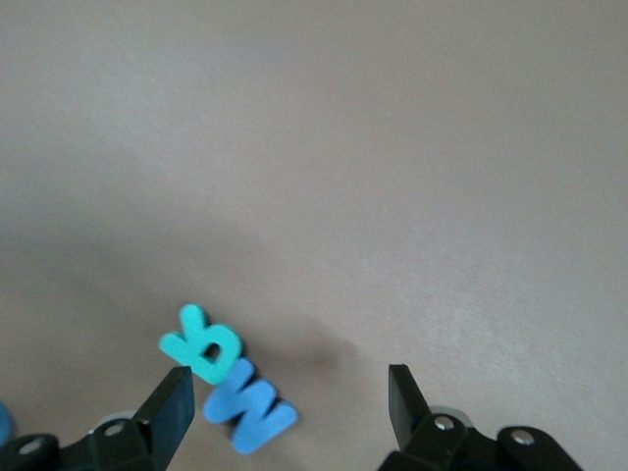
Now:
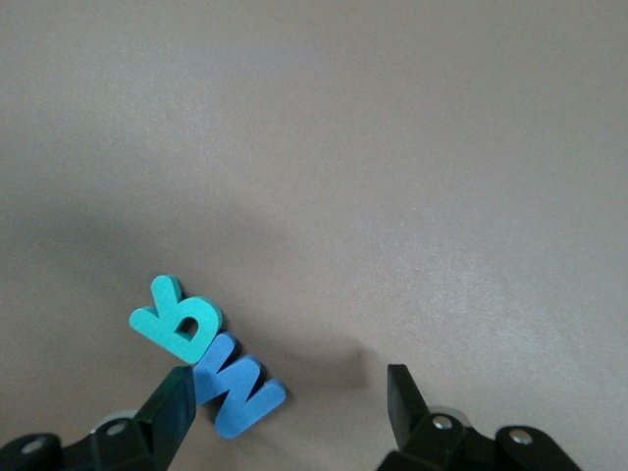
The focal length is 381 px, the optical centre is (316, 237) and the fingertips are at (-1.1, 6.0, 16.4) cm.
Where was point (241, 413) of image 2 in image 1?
[257, 430]
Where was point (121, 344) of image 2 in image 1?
[149, 365]
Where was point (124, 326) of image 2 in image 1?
[153, 348]
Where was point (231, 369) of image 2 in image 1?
[248, 390]
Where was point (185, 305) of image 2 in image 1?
[211, 332]
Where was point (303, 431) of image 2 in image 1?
[312, 448]
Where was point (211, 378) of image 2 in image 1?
[230, 398]
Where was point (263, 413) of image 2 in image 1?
[276, 431]
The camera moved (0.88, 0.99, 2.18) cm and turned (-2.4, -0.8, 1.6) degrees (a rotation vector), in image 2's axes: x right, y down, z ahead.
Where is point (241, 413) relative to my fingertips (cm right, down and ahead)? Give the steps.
Match in image 1: (257, 430)
Lens distortion: small
Without the rotation = (257, 430) rotated by (2.4, 0.8, -1.6) degrees = (269, 411)
Shift in x = 269 - 241 = 28 px
Pixels from centre = 269 - 316 = -47 px
Depth = (focal length * move right - pixels from centre * move ahead) / shift = (381 * 0.88 - (-47) * 2.18) / 28 = (335.28 - (-102.46)) / 28 = 437.74 / 28 = 15.6 cm
Right of the camera = (x - centre x) * depth / focal length = (241 - 316) * 15.6 / 381 = -3.1 cm
Down from the camera = (y - centre y) * depth / focal length = (413 - 237) * 15.6 / 381 = 7.2 cm
Offset = (right, down, depth) - fingertips = (-3.1, 7.2, 15.6) - (-1.1, 6.0, 16.4) = (-2.0, 1.2, -0.8) cm
Would the fingertips close on that exact spot? maybe
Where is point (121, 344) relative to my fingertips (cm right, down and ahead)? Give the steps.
Match in image 1: (149, 365)
Lens distortion: small
Without the rotation = (149, 365) rotated by (2.4, 0.8, -1.6) degrees = (161, 351)
Shift in x = 161 - 121 = 40 px
Pixels from centre = 161 - 316 = -155 px
Depth = (focal length * move right - pixels from centre * move ahead) / shift = (381 * 0.88 - (-155) * 2.18) / 40 = (335.28 - (-337.9)) / 40 = 673.18 / 40 = 16.8 cm
Right of the camera = (x - centre x) * depth / focal length = (121 - 316) * 16.8 / 381 = -8.6 cm
Down from the camera = (y - centre y) * depth / focal length = (344 - 237) * 16.8 / 381 = 4.7 cm
Offset = (right, down, depth) - fingertips = (-8.6, 4.7, 16.8) - (-1.1, 6.0, 16.4) = (-7.5, -1.3, 0.4) cm
Would the fingertips close on that exact spot? no
